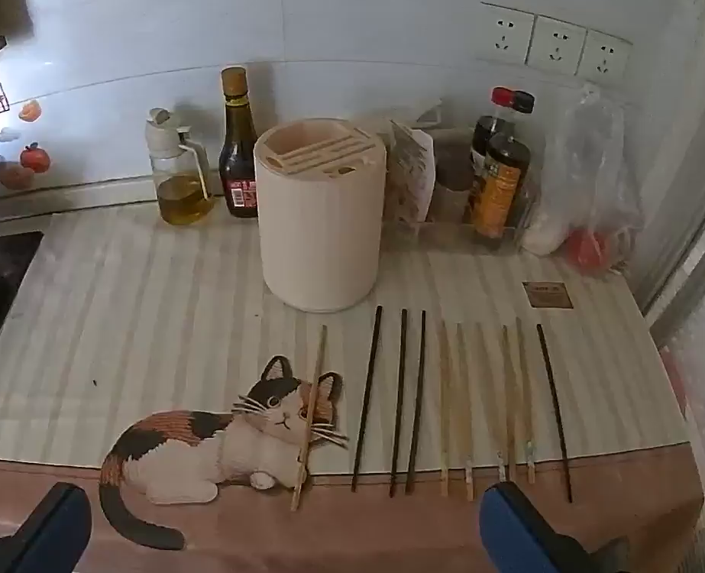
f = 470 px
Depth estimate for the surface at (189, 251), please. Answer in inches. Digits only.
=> 24.5
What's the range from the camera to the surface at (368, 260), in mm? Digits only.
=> 538
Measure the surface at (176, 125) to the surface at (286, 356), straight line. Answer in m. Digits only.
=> 0.335
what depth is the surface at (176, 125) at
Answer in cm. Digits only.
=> 56.0
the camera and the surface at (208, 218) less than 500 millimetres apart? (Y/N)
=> N.
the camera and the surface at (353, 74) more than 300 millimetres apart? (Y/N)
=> Y.
